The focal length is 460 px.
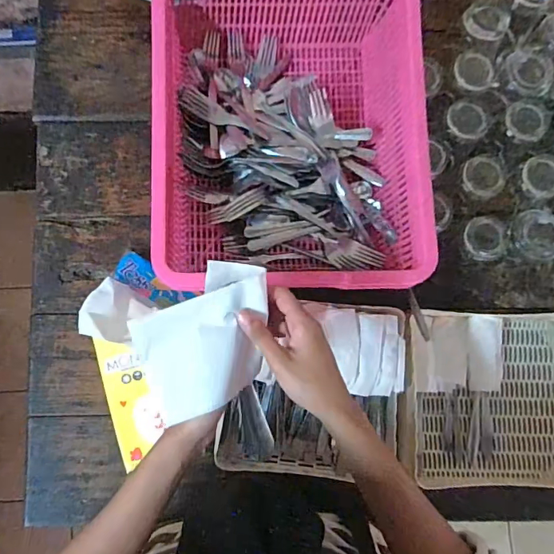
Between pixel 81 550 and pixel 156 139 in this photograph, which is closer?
pixel 81 550

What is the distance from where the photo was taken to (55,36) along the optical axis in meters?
0.658

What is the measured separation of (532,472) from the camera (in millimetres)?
602

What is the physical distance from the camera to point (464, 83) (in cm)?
62.6

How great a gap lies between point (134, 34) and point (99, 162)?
0.190 meters

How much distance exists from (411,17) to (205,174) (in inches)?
11.48

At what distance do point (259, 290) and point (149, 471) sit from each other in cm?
17.7

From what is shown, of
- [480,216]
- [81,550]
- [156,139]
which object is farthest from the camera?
[480,216]

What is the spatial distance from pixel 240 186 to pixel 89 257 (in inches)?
8.81

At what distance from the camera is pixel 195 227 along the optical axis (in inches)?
23.66

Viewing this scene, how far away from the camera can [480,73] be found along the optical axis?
2.077ft

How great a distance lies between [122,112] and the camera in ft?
2.137

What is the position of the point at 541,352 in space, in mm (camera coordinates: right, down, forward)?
(334, 104, 640)

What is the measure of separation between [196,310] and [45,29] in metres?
0.553

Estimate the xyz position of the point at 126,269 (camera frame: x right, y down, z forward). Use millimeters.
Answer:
(-194, -8, 566)

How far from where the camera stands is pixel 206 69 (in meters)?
0.659

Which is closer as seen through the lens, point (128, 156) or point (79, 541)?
point (79, 541)

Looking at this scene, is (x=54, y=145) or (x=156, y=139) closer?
(x=156, y=139)

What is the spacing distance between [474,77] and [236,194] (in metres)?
0.317

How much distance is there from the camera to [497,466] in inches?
23.45

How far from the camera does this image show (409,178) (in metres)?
0.571

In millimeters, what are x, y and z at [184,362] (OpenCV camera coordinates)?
(-79, 73, 367)

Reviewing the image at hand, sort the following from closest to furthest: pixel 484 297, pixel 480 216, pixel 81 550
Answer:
pixel 81 550, pixel 480 216, pixel 484 297
